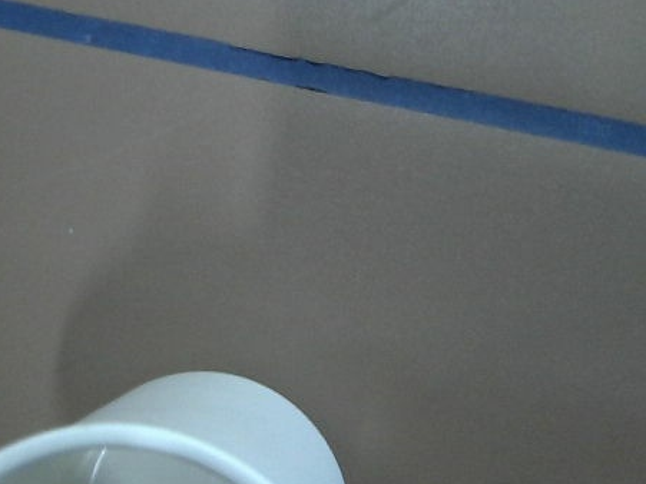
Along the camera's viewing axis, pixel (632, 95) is 20.7 cm out.
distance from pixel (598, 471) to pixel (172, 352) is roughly 13.5 cm
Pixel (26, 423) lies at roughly 21.3 cm from the camera.
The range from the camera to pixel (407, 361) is 20.9 cm.
